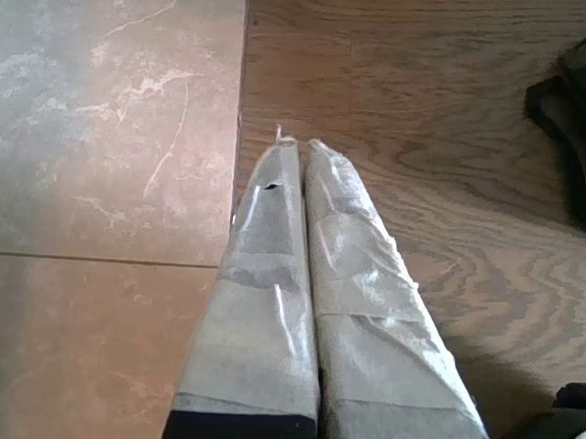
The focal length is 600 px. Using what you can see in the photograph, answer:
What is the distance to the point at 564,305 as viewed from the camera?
68.5 cm

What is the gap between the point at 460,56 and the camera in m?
0.72

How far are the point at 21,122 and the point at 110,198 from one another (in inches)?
5.84

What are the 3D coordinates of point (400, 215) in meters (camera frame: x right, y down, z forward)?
(0.124, -0.005, 0.690)

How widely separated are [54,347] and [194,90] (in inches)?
13.41

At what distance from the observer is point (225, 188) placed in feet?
2.24

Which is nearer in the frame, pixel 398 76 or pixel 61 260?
pixel 61 260

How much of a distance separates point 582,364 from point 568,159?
0.761 ft

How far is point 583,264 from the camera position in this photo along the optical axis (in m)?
0.69

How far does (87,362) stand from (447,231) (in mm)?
434

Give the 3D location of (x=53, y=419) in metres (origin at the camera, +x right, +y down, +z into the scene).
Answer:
(-0.261, 0.219, 0.631)

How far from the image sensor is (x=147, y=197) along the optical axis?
0.68 m

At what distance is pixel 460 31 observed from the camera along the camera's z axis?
72.9 cm

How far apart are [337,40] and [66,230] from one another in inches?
15.74

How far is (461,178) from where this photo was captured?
70.1 centimetres

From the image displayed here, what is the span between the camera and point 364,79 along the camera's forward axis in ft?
2.34

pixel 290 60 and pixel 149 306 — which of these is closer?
pixel 149 306

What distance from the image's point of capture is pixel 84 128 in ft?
2.24

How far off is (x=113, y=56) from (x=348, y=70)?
0.29 metres

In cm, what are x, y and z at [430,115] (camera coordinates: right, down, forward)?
(16.5, -12.5, 71.1)
